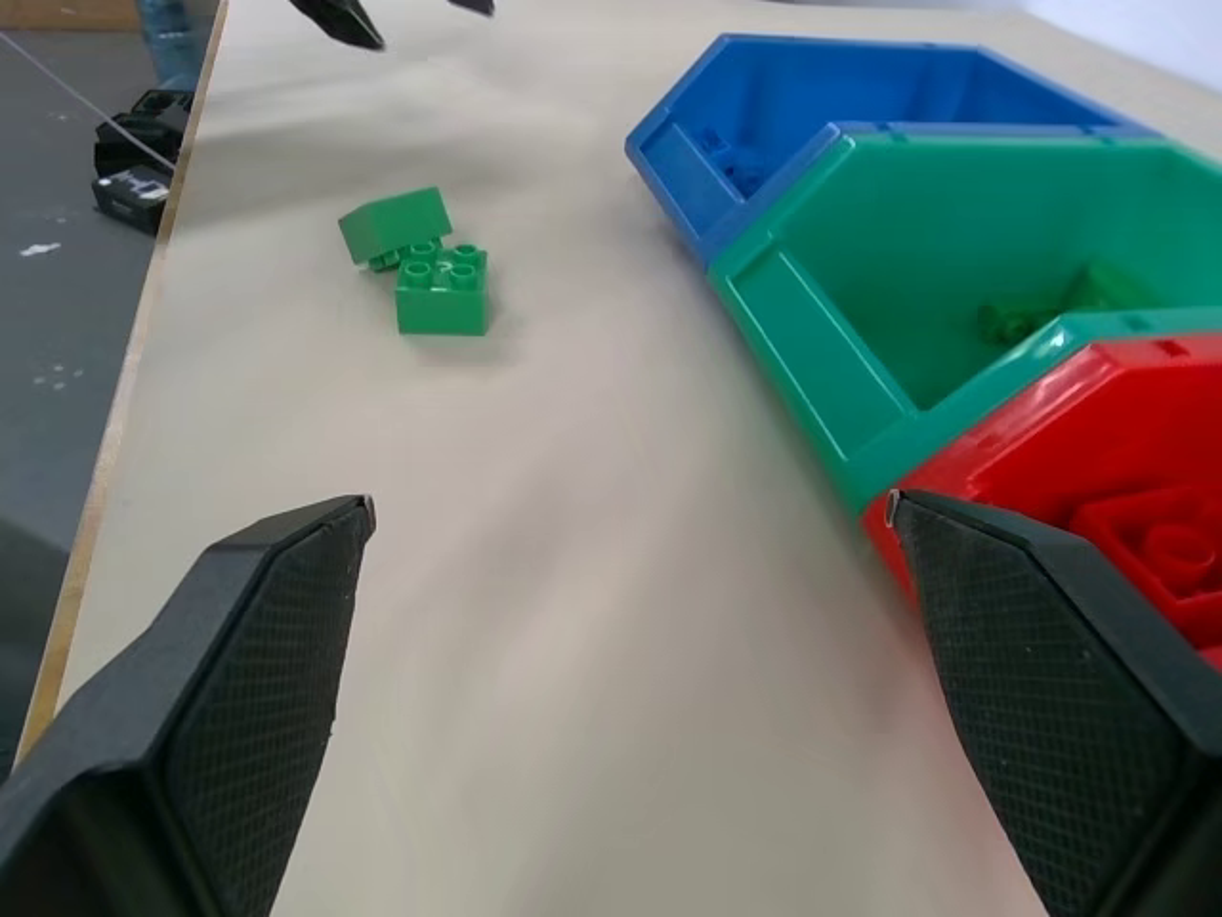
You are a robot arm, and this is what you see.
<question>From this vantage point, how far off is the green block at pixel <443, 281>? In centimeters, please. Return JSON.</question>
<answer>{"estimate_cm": 27.1}</answer>
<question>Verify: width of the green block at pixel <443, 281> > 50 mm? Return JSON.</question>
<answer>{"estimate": false}</answer>
